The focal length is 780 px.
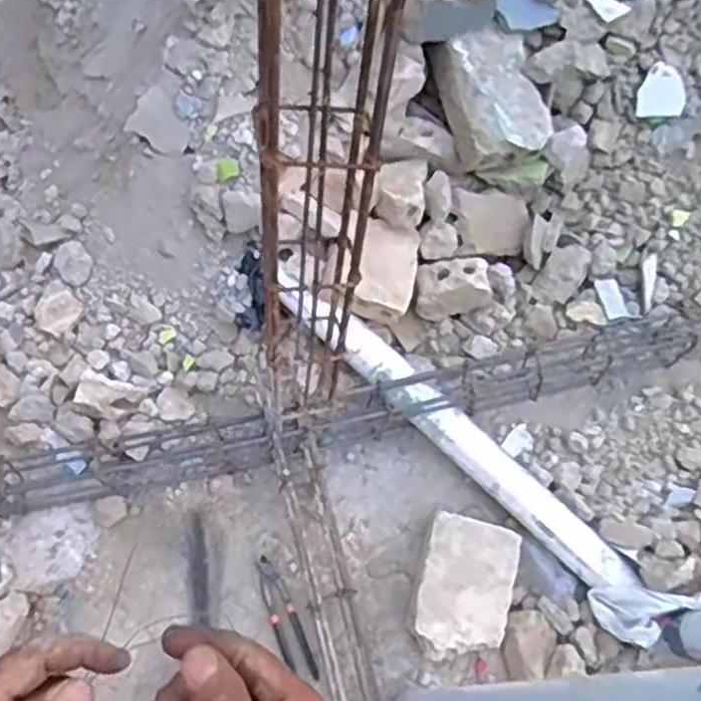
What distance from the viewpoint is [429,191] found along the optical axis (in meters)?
1.442

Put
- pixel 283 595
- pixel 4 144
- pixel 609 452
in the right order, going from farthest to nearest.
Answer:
pixel 4 144 > pixel 609 452 > pixel 283 595

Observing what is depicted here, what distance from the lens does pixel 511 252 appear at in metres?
1.496

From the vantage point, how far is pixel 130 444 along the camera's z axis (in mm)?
1368

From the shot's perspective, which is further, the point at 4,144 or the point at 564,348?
the point at 4,144

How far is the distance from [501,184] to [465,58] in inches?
9.44

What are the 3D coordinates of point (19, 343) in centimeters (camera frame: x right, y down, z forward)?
(-62.3, -1.4, 145.1)

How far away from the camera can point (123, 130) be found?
1.449 metres

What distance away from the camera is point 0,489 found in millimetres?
1298

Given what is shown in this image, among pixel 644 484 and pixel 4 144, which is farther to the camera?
pixel 4 144

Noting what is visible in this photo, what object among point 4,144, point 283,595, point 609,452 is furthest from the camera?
point 4,144

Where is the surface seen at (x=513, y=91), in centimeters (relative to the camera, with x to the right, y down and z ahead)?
(29.2, -46.5, 141.0)

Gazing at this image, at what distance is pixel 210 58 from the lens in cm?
139.0

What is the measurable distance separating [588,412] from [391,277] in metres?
0.459

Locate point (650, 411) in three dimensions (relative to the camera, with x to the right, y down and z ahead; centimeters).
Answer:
(57.5, 11.8, 150.0)

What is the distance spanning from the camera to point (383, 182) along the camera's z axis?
4.837 ft

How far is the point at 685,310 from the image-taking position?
60.19 inches

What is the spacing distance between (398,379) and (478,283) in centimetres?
24.5

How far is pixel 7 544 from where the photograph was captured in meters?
1.299

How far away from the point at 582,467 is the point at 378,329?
1.504 ft

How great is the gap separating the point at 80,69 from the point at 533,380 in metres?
1.092

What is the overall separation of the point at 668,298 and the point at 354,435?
68.4 centimetres
